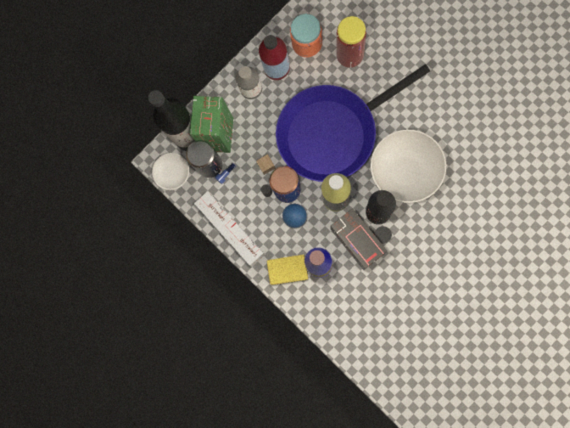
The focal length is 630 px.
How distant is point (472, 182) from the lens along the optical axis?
4.993ft

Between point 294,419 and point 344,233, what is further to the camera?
point 294,419

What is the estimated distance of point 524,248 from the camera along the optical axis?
1490mm

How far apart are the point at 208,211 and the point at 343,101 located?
42.7cm

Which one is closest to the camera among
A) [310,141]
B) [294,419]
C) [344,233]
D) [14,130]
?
[344,233]

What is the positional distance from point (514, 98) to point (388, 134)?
1.037ft

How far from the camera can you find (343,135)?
61.39 inches

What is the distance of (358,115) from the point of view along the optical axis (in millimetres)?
1557

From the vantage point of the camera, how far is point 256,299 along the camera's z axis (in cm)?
220.6

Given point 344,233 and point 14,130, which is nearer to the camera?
point 344,233

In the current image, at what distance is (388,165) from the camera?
5.046 feet

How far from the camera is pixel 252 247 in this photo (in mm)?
1498

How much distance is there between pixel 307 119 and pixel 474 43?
45.2 centimetres

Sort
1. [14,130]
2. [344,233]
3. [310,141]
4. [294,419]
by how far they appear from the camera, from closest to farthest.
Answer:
1. [344,233]
2. [310,141]
3. [294,419]
4. [14,130]

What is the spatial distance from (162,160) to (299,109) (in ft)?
1.20

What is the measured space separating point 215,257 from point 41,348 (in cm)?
70.2

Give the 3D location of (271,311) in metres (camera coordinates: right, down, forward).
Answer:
(-0.046, 0.337, 2.196)

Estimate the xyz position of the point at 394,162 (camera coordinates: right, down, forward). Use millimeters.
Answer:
(266, -124, 1539)

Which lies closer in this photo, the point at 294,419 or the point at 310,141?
the point at 310,141

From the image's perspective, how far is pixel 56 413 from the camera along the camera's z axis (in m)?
2.20

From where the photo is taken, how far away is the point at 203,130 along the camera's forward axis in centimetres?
142.5

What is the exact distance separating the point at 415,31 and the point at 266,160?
0.49 m

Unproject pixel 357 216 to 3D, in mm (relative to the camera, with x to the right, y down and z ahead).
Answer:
(167, 7, 1459)
